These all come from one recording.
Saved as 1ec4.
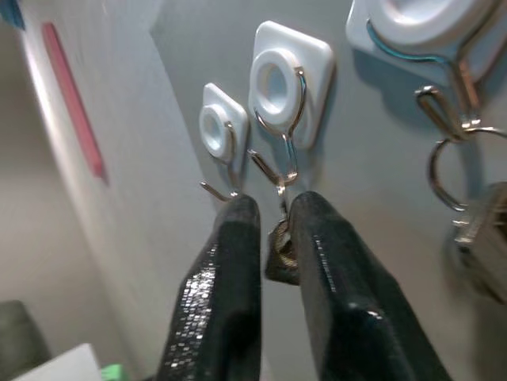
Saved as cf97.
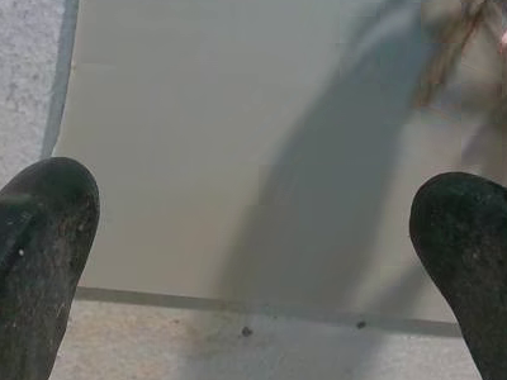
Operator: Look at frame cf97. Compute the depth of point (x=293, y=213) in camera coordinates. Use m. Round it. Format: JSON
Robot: {"estimate_m": 0.19}
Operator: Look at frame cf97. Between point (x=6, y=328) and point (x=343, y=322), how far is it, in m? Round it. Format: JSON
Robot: {"estimate_m": 0.19}
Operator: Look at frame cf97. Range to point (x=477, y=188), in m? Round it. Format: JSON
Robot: {"estimate_m": 0.09}
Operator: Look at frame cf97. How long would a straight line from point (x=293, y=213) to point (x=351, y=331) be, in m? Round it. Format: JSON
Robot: {"estimate_m": 0.07}
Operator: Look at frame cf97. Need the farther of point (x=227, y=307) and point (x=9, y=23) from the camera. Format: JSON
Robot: {"estimate": "point (x=227, y=307)"}
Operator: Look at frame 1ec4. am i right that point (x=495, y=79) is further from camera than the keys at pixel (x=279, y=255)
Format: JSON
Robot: {"estimate": false}
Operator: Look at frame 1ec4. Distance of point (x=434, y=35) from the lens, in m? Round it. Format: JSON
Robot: {"estimate_m": 0.07}
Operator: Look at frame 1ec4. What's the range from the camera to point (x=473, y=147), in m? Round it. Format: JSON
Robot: {"estimate_m": 0.08}
